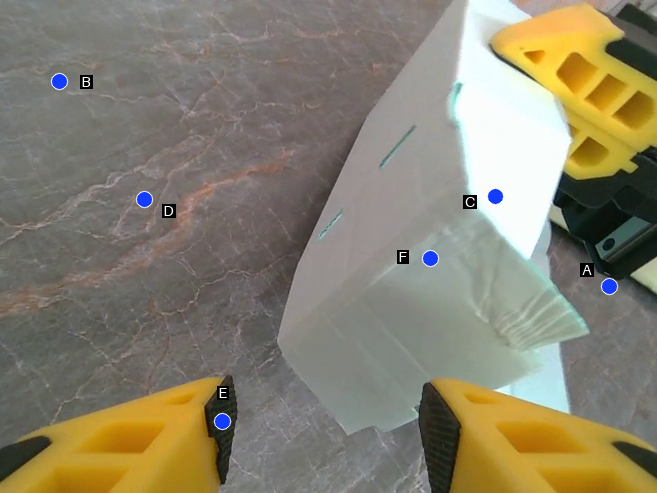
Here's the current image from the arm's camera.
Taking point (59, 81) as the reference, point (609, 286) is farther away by 15.6cm.
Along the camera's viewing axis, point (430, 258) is 10.0cm out.
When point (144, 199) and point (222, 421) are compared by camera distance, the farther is point (144, 199).
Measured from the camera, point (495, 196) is 9.8cm away.
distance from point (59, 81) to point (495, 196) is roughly 21.3cm
